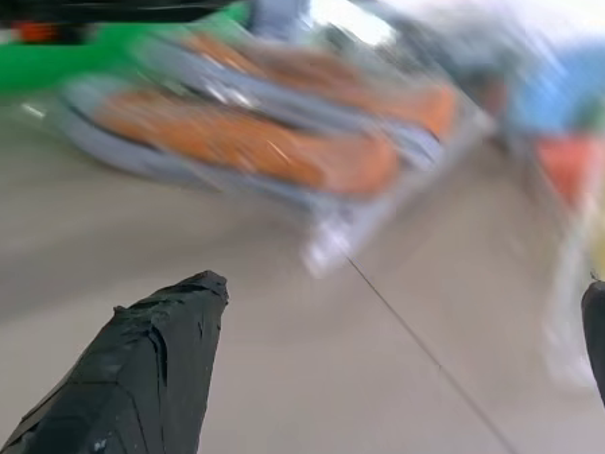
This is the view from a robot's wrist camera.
<question>From the camera's point of view, is the point at <538, 148> more than 1.1 m away?
A. Yes
B. No</question>
<answer>B. No</answer>
<question>depth of the point at <380, 227>
A. 0.38 m
B. 0.18 m</question>
<answer>A. 0.38 m</answer>
<question>Distance, the point at <538, 148> to the point at <368, 214>?
A. 0.07 m
B. 0.11 m
C. 0.19 m</question>
<answer>C. 0.19 m</answer>
<question>depth from camera for the point at <214, 55>
A. 0.44 m
B. 0.23 m
C. 0.82 m</question>
<answer>A. 0.44 m</answer>
<question>Estimate the real-world distance between the point at <380, 227> and the point at <503, 65>.
A. 0.48 m
B. 1.02 m
C. 0.22 m</question>
<answer>C. 0.22 m</answer>
